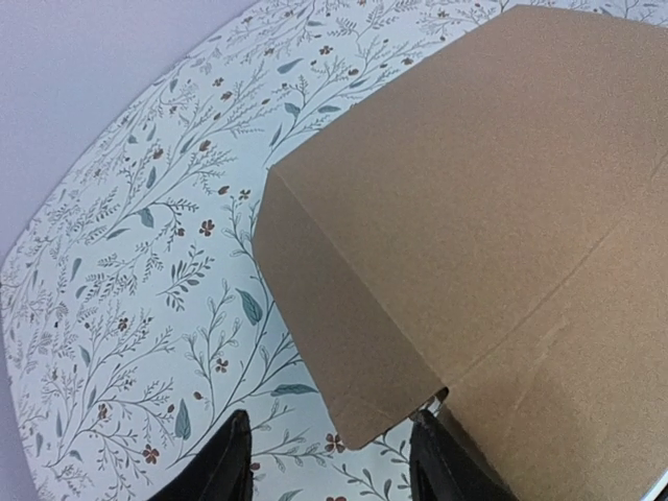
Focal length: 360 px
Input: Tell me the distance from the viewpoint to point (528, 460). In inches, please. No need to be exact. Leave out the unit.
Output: 3
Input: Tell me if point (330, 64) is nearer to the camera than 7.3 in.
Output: No.
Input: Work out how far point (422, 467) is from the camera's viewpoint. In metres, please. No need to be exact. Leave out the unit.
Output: 0.08
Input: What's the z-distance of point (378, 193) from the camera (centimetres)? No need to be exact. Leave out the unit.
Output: 16
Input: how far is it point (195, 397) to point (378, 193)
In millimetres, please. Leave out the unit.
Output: 210
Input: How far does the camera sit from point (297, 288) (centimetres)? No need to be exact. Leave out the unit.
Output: 17
